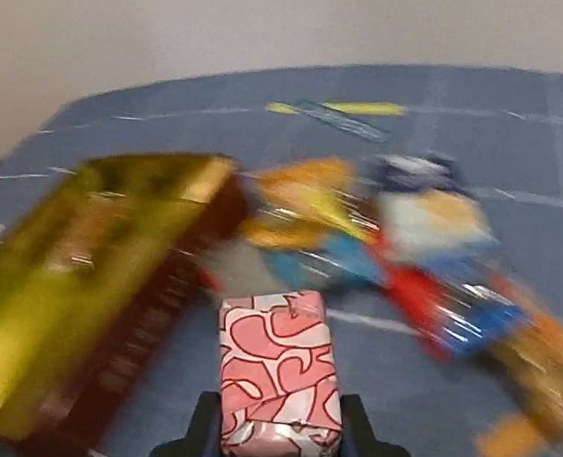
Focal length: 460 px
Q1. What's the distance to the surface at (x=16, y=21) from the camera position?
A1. 28.2 inches

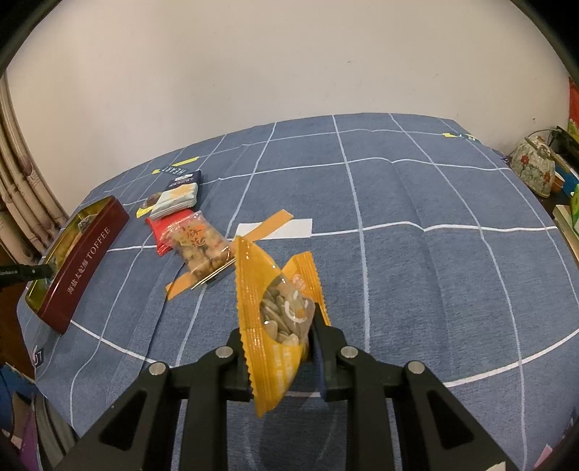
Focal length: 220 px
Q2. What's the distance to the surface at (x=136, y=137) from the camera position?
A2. 19.2 inches

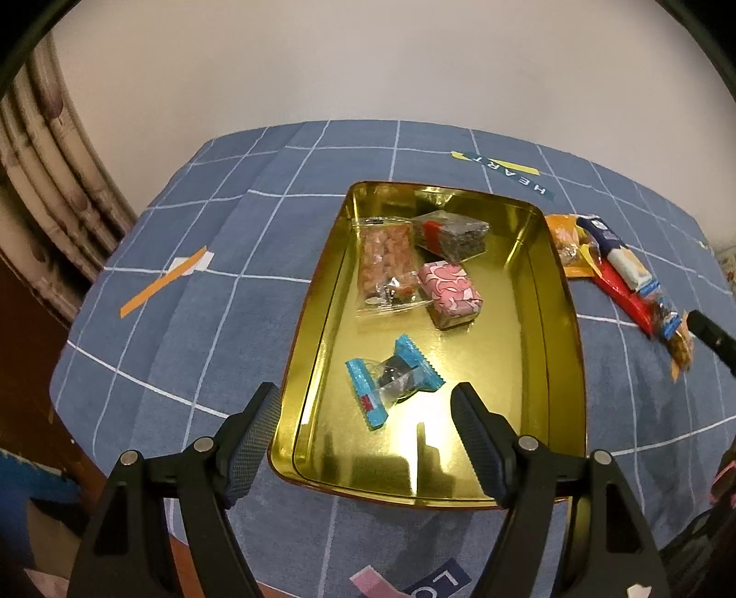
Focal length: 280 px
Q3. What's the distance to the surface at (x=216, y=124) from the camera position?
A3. 17.4 inches

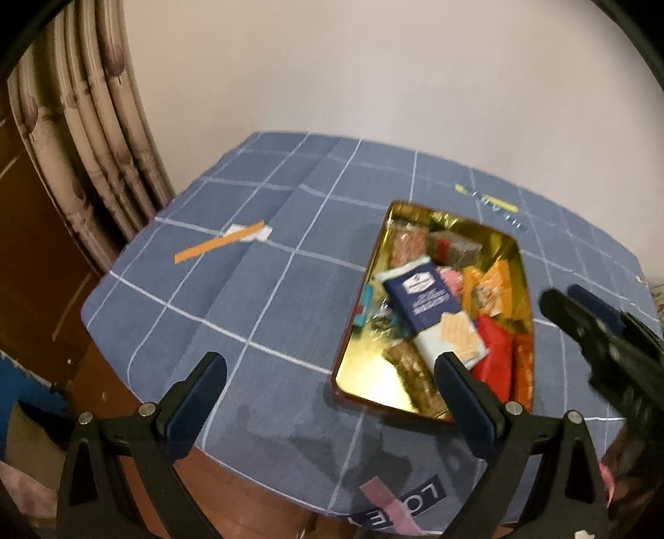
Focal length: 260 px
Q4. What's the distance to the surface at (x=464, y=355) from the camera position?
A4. 7.4 inches

